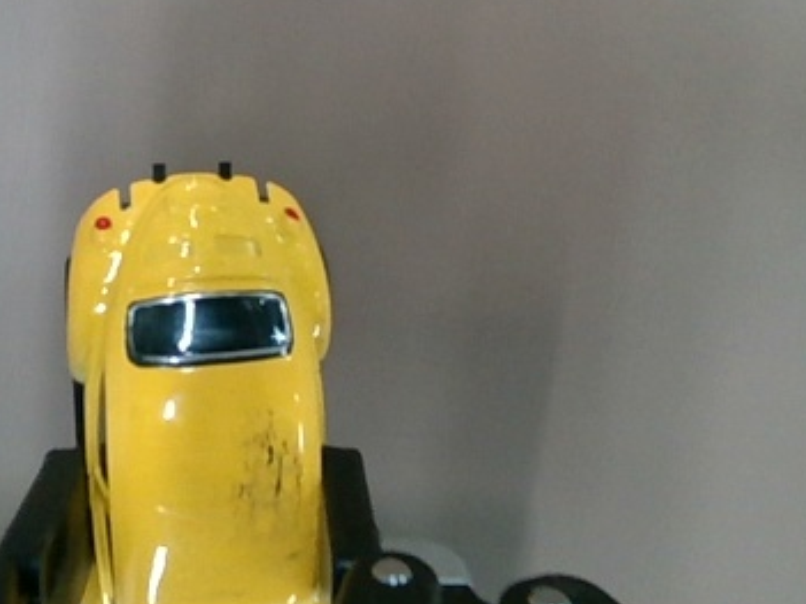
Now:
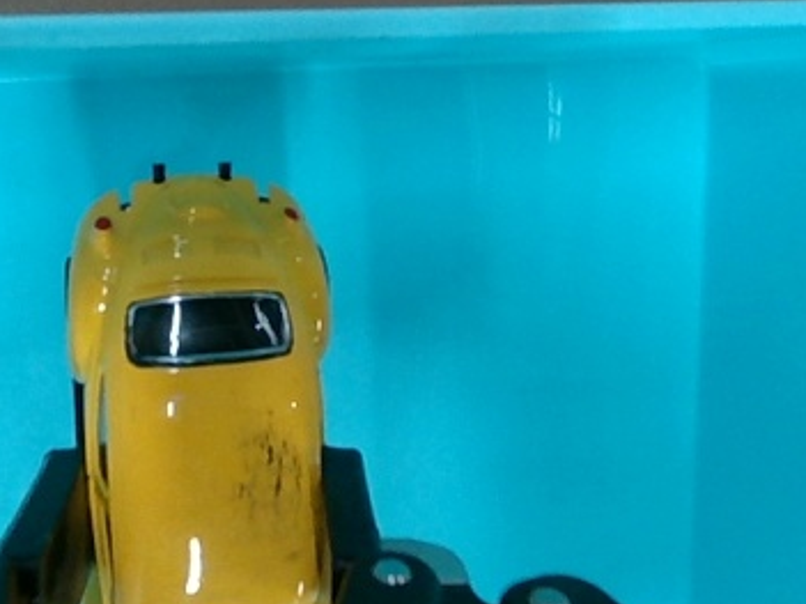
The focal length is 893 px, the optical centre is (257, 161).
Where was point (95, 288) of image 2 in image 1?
moved
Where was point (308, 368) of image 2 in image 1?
moved
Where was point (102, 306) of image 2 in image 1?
moved
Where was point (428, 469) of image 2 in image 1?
out of view
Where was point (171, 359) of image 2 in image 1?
moved
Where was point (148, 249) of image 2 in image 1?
moved
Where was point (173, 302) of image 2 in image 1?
moved
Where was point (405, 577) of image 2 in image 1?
on the gripper
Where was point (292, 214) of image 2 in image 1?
moved
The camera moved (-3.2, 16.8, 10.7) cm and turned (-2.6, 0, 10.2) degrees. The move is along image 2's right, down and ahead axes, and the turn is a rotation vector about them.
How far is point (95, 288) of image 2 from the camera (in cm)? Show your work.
Match in image 1: it moved, so can't triangulate
Estimated depth ~ 14.8 cm
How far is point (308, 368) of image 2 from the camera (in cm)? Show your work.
Match in image 1: it moved, so can't triangulate
Estimated depth ~ 14.6 cm
